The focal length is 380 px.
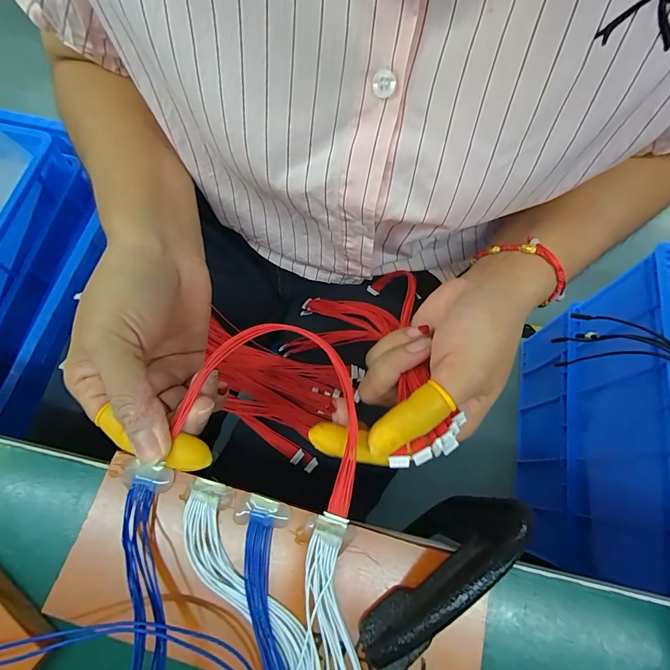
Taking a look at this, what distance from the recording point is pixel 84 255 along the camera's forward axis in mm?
572

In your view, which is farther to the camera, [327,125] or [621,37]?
[327,125]

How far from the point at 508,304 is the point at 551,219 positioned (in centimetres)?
8.8

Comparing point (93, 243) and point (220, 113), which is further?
point (93, 243)

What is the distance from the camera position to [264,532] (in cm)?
18.6

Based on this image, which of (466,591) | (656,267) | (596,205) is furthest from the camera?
(656,267)

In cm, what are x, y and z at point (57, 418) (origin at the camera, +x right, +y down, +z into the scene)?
(-24.6, 7.4, 33.5)

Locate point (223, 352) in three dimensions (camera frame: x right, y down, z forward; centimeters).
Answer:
(-6.0, 1.0, 20.4)

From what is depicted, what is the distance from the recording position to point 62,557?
0.188m

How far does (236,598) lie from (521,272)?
0.776ft

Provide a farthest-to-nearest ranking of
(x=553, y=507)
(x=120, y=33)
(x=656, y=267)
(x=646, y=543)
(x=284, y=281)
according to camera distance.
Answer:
(x=553, y=507)
(x=656, y=267)
(x=646, y=543)
(x=284, y=281)
(x=120, y=33)

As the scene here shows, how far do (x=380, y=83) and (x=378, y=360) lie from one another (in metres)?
0.151

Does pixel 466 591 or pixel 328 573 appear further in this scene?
pixel 328 573

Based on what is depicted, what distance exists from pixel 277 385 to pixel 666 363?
22.13 inches

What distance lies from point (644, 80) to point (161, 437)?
0.283 meters

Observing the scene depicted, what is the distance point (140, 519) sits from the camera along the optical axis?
18.3cm

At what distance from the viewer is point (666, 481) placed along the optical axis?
0.515 meters

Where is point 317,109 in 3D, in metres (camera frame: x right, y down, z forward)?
(-0.009, -0.121, 0.203)

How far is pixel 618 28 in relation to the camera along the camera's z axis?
0.525 ft

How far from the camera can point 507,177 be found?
20.8cm

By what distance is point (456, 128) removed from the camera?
7.65 inches

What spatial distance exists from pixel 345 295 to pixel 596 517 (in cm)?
58.2

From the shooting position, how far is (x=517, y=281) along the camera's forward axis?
9.09 inches
